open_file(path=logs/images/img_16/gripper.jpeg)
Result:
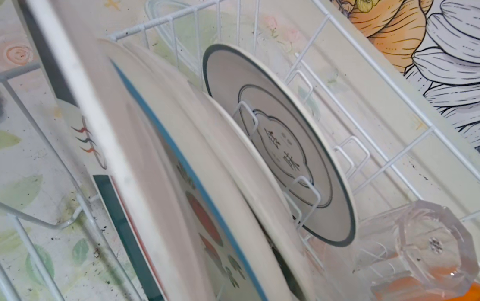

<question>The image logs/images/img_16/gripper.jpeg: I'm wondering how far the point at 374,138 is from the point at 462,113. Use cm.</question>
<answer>Best guess: 18 cm.</answer>
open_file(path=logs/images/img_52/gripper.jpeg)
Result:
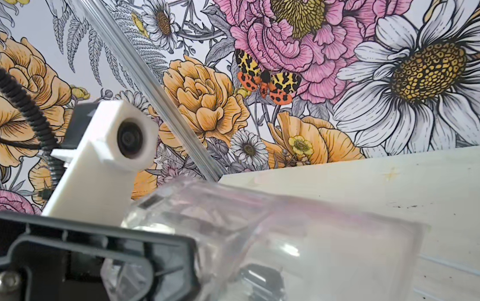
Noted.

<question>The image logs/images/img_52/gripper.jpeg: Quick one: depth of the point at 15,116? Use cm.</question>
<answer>64 cm from the camera.</answer>
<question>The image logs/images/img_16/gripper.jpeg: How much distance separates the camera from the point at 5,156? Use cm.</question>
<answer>It's about 27 cm away.</answer>
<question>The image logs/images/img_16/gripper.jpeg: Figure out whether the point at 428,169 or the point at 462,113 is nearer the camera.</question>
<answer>The nearer one is the point at 428,169.</answer>
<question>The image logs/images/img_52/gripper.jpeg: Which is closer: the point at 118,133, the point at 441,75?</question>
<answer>Closer: the point at 118,133</answer>
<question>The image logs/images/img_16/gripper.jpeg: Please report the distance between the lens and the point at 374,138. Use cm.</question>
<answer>42 cm or so.</answer>
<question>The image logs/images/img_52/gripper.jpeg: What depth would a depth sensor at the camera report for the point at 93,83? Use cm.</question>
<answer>Close to 77 cm.</answer>
